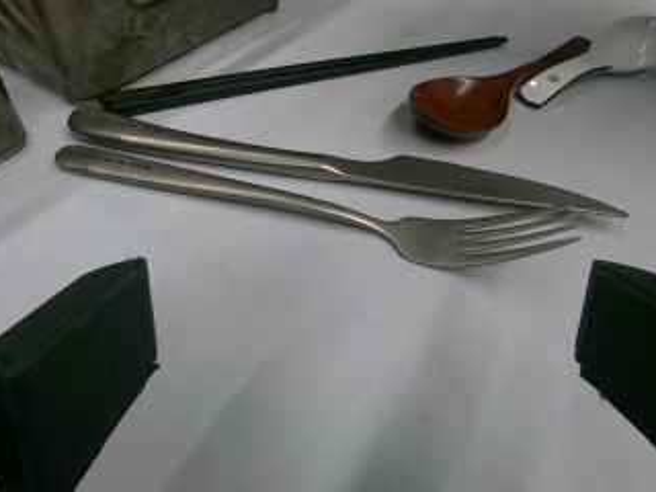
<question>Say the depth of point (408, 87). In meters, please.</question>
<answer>~0.24 meters</answer>
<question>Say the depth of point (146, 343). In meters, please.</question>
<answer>~0.08 meters</answer>
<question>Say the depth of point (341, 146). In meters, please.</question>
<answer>~0.20 meters</answer>
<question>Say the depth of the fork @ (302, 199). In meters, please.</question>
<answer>~0.17 meters</answer>
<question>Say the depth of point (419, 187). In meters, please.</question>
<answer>~0.18 meters</answer>
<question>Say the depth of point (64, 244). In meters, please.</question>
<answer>~0.15 meters</answer>
